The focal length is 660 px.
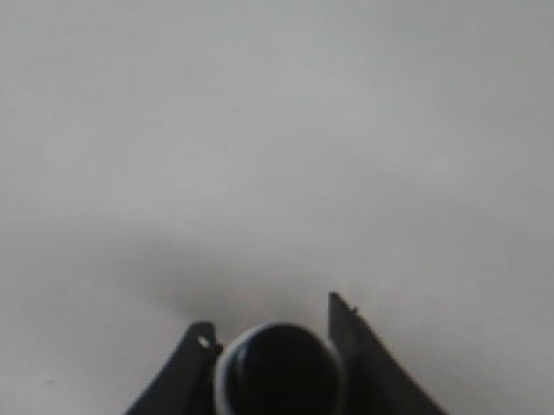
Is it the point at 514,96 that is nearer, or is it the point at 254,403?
the point at 254,403

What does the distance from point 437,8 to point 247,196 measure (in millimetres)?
74

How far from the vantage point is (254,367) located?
94mm

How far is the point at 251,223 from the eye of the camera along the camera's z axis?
7.50 inches

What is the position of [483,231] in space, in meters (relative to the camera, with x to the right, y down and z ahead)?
(0.055, 0.006, 0.176)

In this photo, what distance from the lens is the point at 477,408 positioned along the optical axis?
0.175m

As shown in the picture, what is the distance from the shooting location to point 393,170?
0.601 ft

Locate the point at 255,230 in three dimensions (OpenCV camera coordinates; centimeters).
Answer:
(-0.6, 0.7, 19.0)

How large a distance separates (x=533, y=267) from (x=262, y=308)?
0.073m

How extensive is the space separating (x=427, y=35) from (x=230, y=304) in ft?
0.306

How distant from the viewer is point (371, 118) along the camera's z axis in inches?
7.27

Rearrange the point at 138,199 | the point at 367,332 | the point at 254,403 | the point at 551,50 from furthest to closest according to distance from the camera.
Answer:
the point at 138,199 > the point at 551,50 > the point at 367,332 > the point at 254,403

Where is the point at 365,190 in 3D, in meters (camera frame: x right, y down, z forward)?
(0.025, -0.005, 0.185)

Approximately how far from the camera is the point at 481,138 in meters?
0.178

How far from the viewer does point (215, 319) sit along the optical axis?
0.191m

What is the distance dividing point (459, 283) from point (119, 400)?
0.113 meters

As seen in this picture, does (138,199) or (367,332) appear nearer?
(367,332)

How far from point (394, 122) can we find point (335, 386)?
108mm

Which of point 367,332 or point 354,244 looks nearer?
point 367,332

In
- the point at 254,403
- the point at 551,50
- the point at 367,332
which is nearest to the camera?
the point at 254,403

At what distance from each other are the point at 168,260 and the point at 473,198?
88 millimetres

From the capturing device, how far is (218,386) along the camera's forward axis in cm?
9.0

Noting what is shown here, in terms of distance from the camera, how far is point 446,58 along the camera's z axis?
17.9 centimetres
